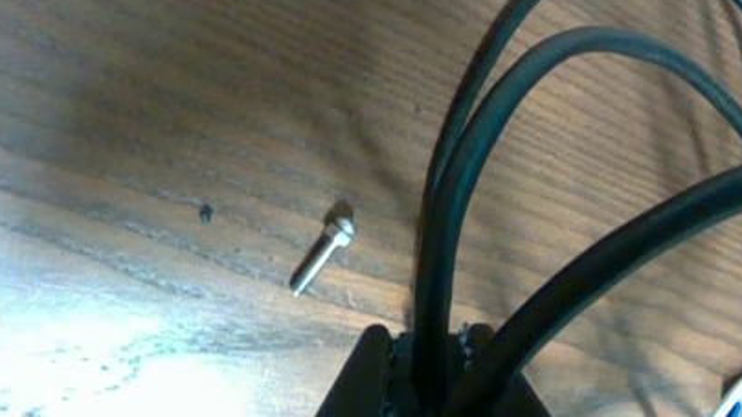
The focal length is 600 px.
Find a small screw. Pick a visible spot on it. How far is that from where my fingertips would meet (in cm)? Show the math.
Where the fingertips would meet: pixel (420, 357), depth: about 9.5 cm
Small screw: pixel (335, 239), depth: about 15.0 cm
Ahead = object depth - fingertip depth = 15.0 - 9.5 = 5.5 cm
Right of the fingertips: about -2.2 cm
Down from the fingertips: about -1.0 cm
Straight-line distance = sqrt(ahead^2 + right^2 + down^2) = sqrt(5.5^2 + (-2.2)^2 + (-1.0)^2) = 6.0 cm
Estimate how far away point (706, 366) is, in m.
0.229
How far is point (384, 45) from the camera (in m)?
0.155
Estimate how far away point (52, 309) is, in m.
0.127
